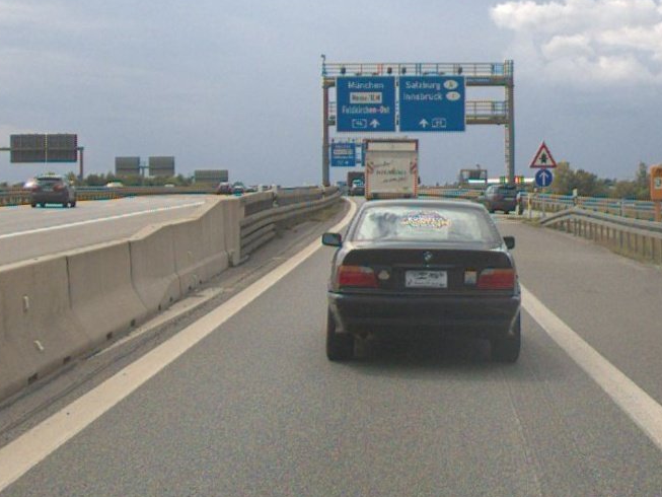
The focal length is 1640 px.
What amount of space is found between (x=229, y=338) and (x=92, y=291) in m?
1.40

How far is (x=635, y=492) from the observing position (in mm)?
8071

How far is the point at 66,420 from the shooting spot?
34.8ft

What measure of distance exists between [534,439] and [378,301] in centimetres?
302

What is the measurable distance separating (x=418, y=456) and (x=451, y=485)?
834 mm

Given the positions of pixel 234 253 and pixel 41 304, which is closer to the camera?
pixel 41 304

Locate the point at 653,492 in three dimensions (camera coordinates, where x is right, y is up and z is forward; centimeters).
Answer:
(160, -116, 812)

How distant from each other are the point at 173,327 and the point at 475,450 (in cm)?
822

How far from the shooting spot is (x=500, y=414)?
10814 millimetres

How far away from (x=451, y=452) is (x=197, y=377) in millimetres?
3965

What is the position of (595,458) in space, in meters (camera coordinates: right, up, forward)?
(1.47, -1.12, 9.08)

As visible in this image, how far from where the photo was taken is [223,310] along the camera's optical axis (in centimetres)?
1951

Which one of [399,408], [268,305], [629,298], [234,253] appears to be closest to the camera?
[399,408]

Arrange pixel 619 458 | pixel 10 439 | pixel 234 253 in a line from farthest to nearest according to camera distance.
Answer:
pixel 234 253 > pixel 10 439 > pixel 619 458

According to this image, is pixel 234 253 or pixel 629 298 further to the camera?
pixel 234 253

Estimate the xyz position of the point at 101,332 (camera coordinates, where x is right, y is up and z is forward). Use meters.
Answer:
(-2.11, -0.73, 15.39)

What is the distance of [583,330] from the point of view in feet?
56.3

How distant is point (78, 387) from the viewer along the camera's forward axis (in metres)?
12.3

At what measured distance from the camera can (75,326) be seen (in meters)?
14.6

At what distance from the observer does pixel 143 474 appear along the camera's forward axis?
8.67 m

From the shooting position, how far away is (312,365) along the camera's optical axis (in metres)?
13.8

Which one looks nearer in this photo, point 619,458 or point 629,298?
point 619,458

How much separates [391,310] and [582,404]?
1.92 m
